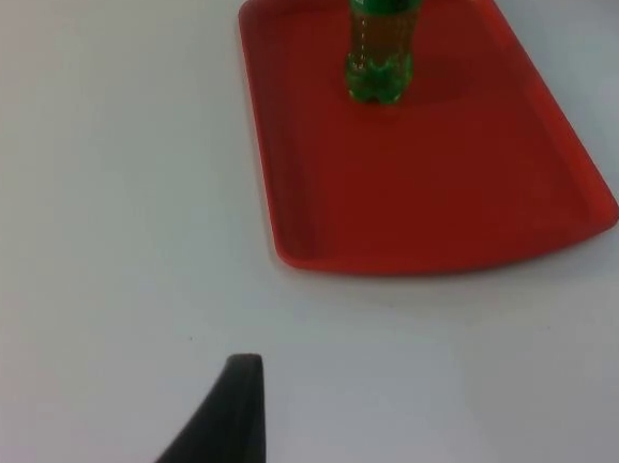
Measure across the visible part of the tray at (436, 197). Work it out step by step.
Real size ≈ 25.8 cm
Edges: (258, 142), (552, 95)
Size in the image = sqrt((552 - 258)^2 + (142 - 95)^2) = 298 px
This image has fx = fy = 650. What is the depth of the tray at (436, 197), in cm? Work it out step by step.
Depth = focal length * real size / size in the image = 650 * 25.8 / 298 = 56.3 cm
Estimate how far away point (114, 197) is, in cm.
52.7
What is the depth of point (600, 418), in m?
0.400
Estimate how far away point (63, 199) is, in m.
0.527
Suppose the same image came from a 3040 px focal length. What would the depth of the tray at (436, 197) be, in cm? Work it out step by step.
Depth = focal length * real size / size in the image = 3040 * 25.8 / 298 = 263.2 cm
